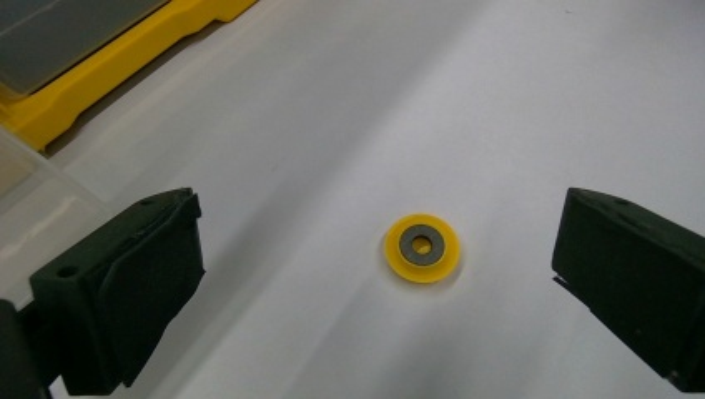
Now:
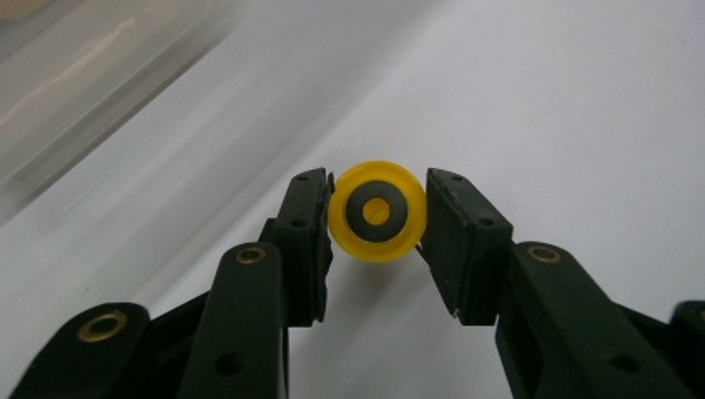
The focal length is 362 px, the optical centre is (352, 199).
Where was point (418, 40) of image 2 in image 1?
[319, 213]
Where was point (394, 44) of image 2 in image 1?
[297, 219]
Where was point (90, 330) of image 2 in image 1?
on the gripper
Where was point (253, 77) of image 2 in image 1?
hidden
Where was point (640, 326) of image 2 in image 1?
on the gripper
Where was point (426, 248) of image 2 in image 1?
on the gripper
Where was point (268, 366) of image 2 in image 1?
on the gripper
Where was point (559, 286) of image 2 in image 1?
on the gripper
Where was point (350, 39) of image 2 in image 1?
[255, 219]
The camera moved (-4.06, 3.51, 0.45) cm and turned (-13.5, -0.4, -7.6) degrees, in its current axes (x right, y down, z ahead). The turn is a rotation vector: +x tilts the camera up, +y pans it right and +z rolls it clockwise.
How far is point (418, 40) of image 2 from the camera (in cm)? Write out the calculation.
In image 1: (319, 213)
Lens distortion: small
With the camera's turn undone = (319, 213) rotated by (13.5, 0.4, 7.6) degrees = (325, 123)
Parallax in x = 325 - 418 = -93 px
Pixels from centre = 325 - 352 = -27 px
Depth = (focal length * move right - pixels from centre * move ahead) / parallax = (362 * (-4.06) - (-27) * 0.45) / (-93) = (-1469.72 - (-12.15)) / (-93) = -1457.57 / (-93) = 15.7 cm
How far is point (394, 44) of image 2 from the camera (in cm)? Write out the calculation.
In image 1: (297, 219)
Lens distortion: small
With the camera's turn undone = (297, 219) rotated by (13.5, 0.4, 7.6) degrees = (302, 126)
Parallax in x = 302 - 394 = -92 px
Pixels from centre = 302 - 352 = -50 px
Depth = (focal length * move right - pixels from centre * move ahead) / parallax = (362 * (-4.06) - (-50) * 0.45) / (-92) = (-1469.72 - (-22.5)) / (-92) = -1447.22 / (-92) = 15.7 cm
